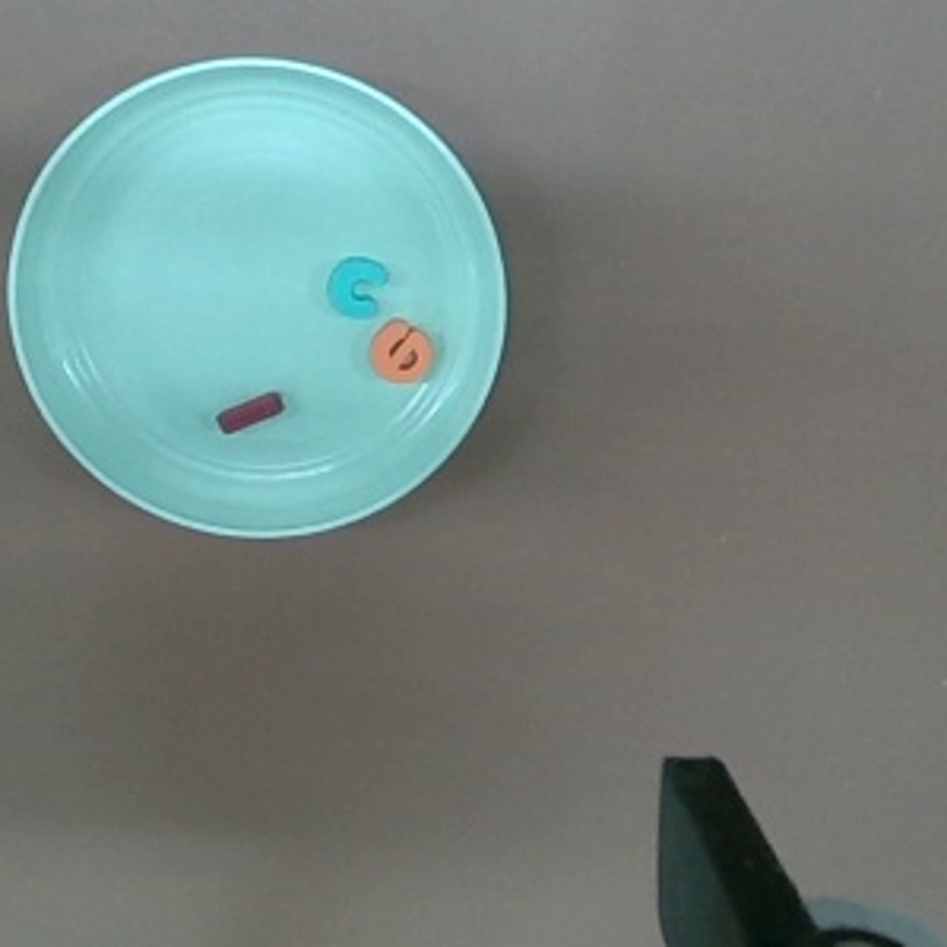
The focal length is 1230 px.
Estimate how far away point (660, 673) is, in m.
0.565
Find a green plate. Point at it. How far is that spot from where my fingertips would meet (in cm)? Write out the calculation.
Where the fingertips would meet: at (303, 785), depth ≈ 16.4 cm
Green plate: at (191, 220), depth ≈ 50.0 cm
Forward = object depth - fingertip depth = 50.0 - 16.4 = 33.6 cm
Right of the fingertips ≈ -6.6 cm
Down from the fingertips ≈ -10.3 cm
Straight-line distance = √(forward² + right² + down²) = √(33.6² + (-6.6)² + (-10.3)²) = 35.8 cm
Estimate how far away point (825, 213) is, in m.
0.509
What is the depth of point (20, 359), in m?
0.489
